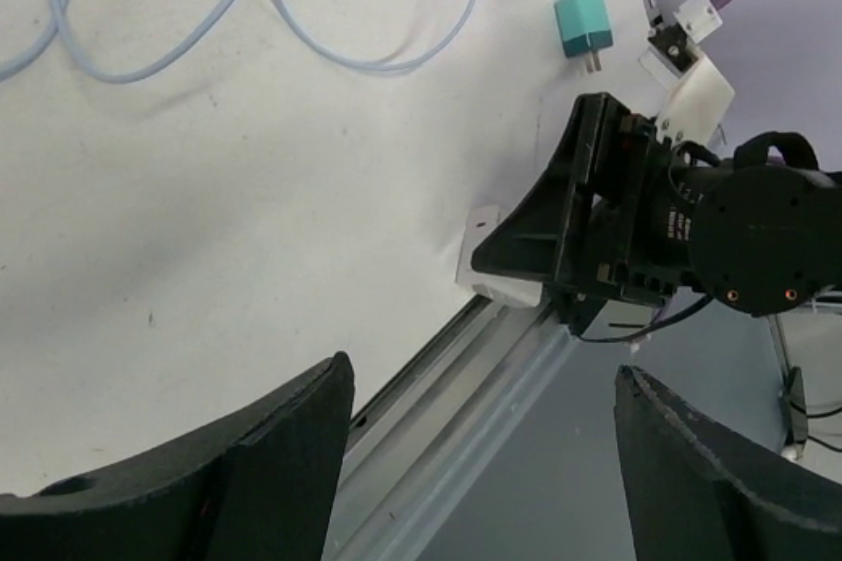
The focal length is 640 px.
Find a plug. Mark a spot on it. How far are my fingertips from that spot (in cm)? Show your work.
Where the fingertips would meet: pixel (483, 375), depth ≈ 14.9 cm
Plug: pixel (584, 25), depth ≈ 50.4 cm
Ahead = object depth − fingertip depth = 50.4 − 14.9 = 35.5 cm
Right of the fingertips ≈ 6.7 cm
Down from the fingertips ≈ -23.8 cm
Straight-line distance = √(ahead² + right² + down²) = √(35.5² + 6.7² + (-23.8)²) = 43.3 cm
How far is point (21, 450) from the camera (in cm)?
24.6
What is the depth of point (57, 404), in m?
0.255
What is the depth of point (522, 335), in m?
0.480
